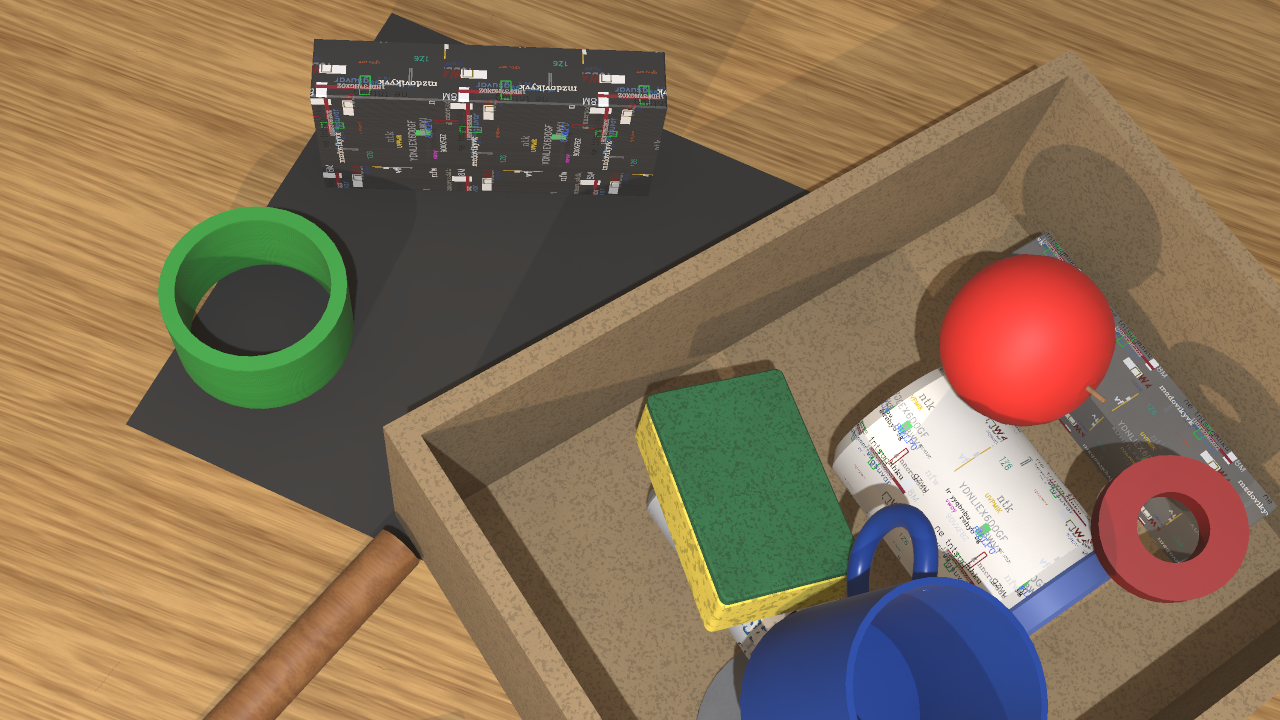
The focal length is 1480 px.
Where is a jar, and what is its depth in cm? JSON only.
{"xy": [974, 499], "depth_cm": 68.6}
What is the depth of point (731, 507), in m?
0.654
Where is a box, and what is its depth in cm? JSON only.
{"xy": [487, 117], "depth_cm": 75.7}
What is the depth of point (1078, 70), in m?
0.753
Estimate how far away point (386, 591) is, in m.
0.708
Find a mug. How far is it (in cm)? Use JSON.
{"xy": [903, 650], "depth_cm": 65.9}
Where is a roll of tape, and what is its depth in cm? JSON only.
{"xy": [235, 252], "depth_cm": 77.3}
